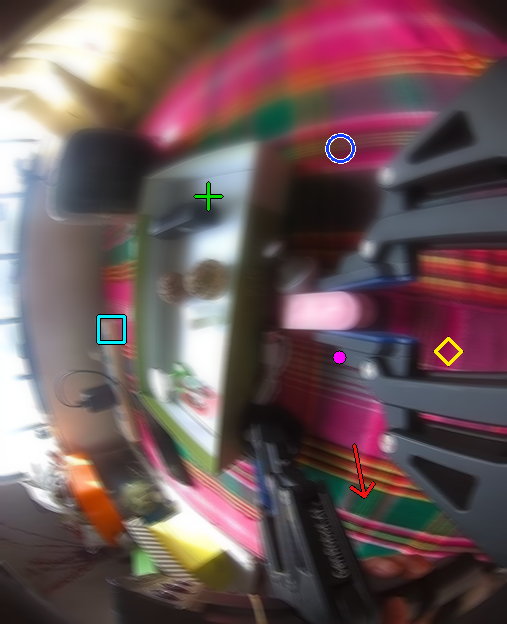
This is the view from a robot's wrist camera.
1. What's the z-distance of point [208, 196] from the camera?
Looks like 182 millimeters.
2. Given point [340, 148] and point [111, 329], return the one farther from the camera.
Point [111, 329] is deeper.
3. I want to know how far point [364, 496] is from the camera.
It's about 122 millimeters away.
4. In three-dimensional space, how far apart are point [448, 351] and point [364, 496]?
roughly 117 millimeters
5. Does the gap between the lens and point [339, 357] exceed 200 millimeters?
nope
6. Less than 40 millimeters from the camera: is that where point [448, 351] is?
nope
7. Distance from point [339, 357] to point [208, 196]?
That's roughly 161 millimeters.
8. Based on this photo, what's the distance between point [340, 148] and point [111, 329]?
The distance is about 416 millimeters.
